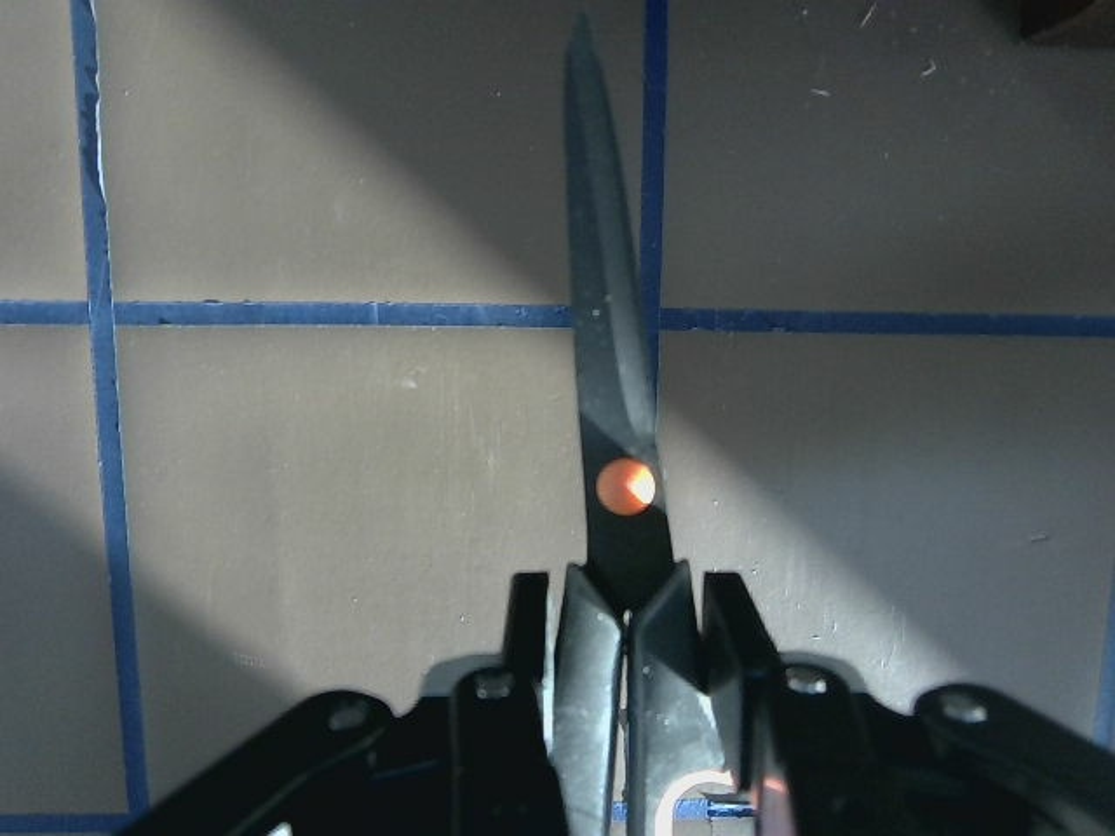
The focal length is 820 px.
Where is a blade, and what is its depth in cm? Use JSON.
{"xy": [629, 547], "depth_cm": 14.2}
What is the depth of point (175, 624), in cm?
37.0
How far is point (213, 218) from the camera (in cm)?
34.5
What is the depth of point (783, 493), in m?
0.377
